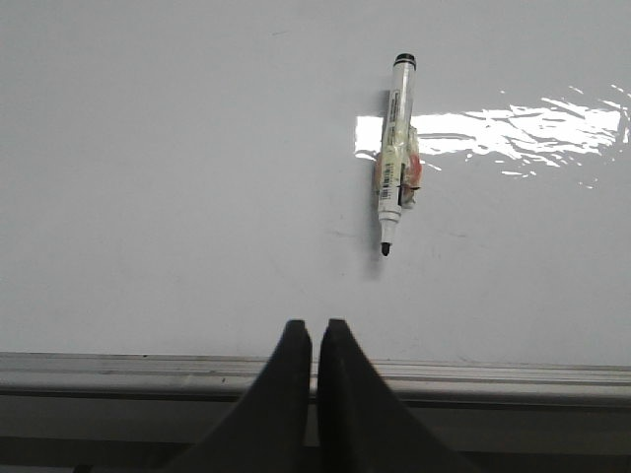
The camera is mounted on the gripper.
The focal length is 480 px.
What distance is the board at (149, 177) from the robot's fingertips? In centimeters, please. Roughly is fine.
24
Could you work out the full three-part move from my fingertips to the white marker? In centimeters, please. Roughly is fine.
right: 5, up: 0, forward: 19
